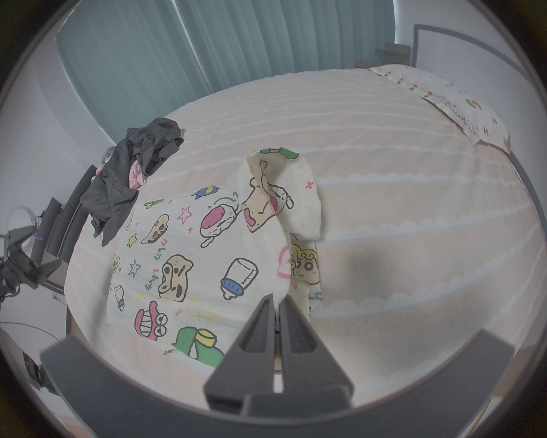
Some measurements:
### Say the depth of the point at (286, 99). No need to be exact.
16 in or so.

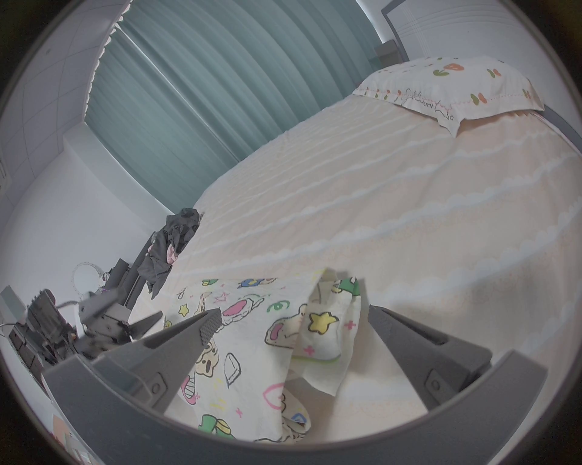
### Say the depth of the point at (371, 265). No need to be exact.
6 in or so.

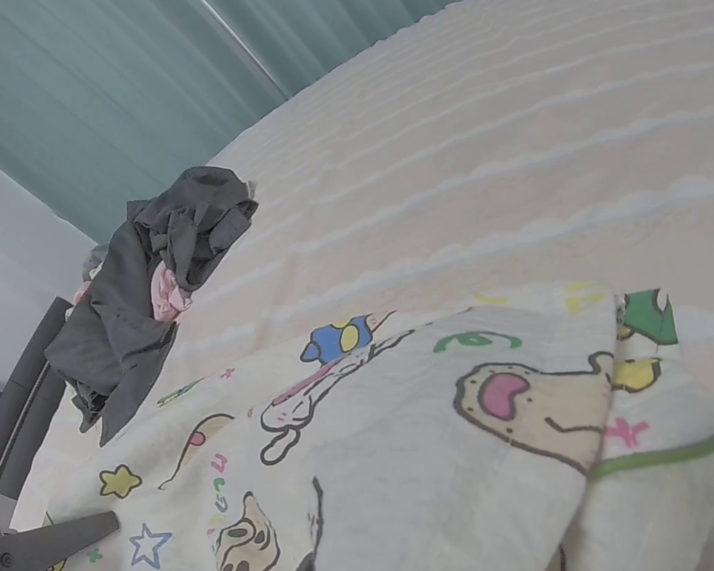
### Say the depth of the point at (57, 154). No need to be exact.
63 in or so.

